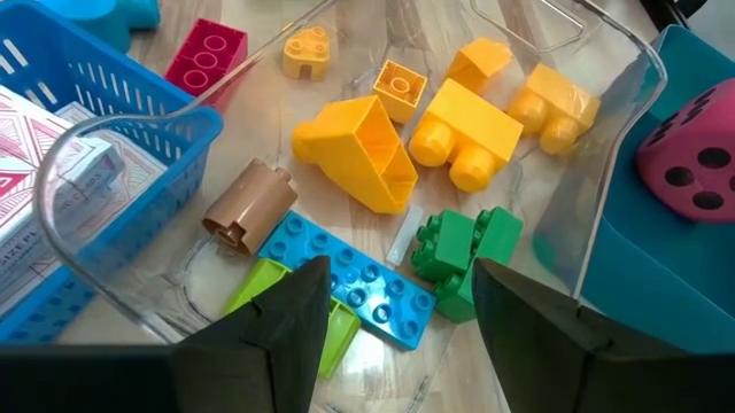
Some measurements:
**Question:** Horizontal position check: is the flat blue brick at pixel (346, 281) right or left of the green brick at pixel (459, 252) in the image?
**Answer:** Left

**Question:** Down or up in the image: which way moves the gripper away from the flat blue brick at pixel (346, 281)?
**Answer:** Up

